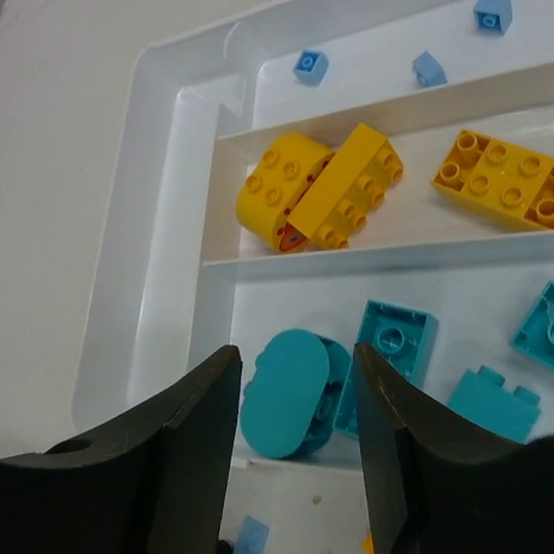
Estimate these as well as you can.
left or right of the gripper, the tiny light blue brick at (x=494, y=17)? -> Right for the tiny light blue brick at (x=494, y=17).
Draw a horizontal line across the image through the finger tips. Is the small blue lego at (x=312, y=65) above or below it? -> The small blue lego at (x=312, y=65) appears above the finger tips in the image.
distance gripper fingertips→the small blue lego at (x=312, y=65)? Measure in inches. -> The fingertips are 8.6 inches from the small blue lego at (x=312, y=65).
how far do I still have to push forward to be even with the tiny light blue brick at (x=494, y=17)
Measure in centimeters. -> 18.6 centimeters ahead.
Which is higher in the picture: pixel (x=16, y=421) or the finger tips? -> The finger tips are higher in the picture.
